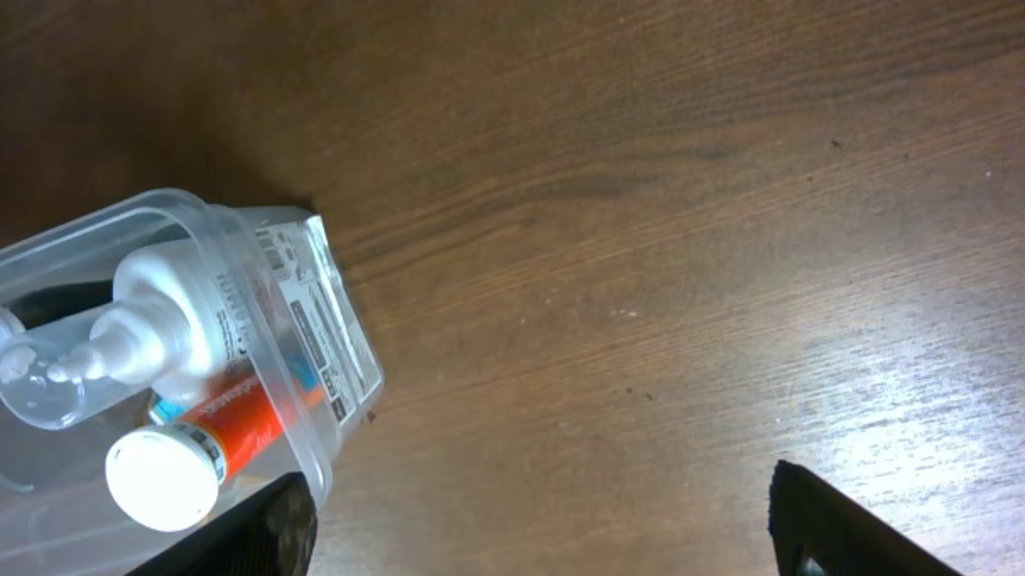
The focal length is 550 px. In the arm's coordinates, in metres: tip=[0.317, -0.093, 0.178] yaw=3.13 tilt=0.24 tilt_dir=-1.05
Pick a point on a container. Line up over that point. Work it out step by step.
Container: pixel (65, 539)
Where the gripper would land: (567, 288)
Gap right in the image ≈ -0.333 m
Gap up in the image ≈ -0.185 m
Image right, in the arm's axes = (cos(yaw), sin(yaw)) = (cos(3.13), sin(3.13)) = (-1.000, 0.012)
Image up, in the arm's axes = (-sin(yaw), cos(yaw)) = (-0.012, -1.000)
Move = gap right × image right + gap up × image up = -0.333 × (-1.000, 0.012) + (-0.185) × (-0.012, -1.000) = (0.335, 0.181) m
Goal = tip + move = (0.317, -0.093) + (0.335, 0.181) = (0.652, 0.088) m
Distance to move = √(0.335² + 0.181²) = 0.381 m
Lined up already (within 0.02 m)? 0.381 ≥ 0.02, so no
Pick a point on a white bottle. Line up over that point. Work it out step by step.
White bottle: pixel (166, 343)
Where the gripper would land: (567, 288)
Gap right in the image ≈ -0.133 m
Gap up in the image ≈ -0.002 m
Image right, in the arm's axes = (cos(yaw), sin(yaw)) = (cos(3.13), sin(3.13)) = (-1.000, 0.012)
Image up, in the arm's axes = (-sin(yaw), cos(yaw)) = (-0.012, -1.000)
Move = gap right × image right + gap up × image up = -0.133 × (-1.000, 0.012) + (-0.002) × (-0.012, -1.000) = (0.133, 0.000) m
Goal = tip + move = (0.317, -0.093) + (0.133, 0.000) = (0.450, -0.093) m
Distance to move = √(0.133² + 0.000²) = 0.133 m
Lined up already (within 0.02 m)? 0.133 ≥ 0.02, so no
